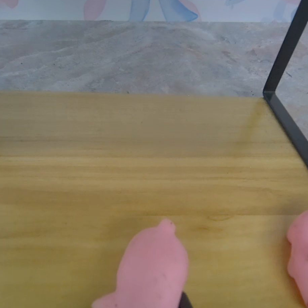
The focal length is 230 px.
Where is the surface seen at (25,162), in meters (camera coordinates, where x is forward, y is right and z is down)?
(0.149, -0.086, 0.006)

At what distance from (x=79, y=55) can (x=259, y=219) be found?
0.257m

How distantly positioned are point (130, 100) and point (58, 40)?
169 millimetres

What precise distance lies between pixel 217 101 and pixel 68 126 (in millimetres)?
132

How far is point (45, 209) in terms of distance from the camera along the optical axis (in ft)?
0.418

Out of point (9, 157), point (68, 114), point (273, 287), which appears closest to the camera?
point (273, 287)

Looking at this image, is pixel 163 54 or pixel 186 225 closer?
pixel 186 225

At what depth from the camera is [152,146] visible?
0.553 feet

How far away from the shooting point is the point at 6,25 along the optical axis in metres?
0.322

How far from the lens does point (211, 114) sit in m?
0.201

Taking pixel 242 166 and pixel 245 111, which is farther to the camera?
pixel 245 111

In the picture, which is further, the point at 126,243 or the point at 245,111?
the point at 245,111

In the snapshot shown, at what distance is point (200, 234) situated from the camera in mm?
124

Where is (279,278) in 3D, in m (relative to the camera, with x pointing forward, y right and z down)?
(0.112, 0.064, 0.059)

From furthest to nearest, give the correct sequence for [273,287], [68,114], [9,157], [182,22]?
1. [182,22]
2. [68,114]
3. [9,157]
4. [273,287]

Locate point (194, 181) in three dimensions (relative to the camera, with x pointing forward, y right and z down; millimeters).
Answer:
(149, 26, 18)

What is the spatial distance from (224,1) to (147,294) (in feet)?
1.463

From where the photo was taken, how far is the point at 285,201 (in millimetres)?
144

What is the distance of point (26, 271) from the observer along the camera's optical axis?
10.3 centimetres

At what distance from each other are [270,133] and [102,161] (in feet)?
0.446

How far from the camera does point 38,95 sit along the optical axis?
199 mm

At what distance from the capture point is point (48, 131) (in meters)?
0.171

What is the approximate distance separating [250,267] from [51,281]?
0.099 metres
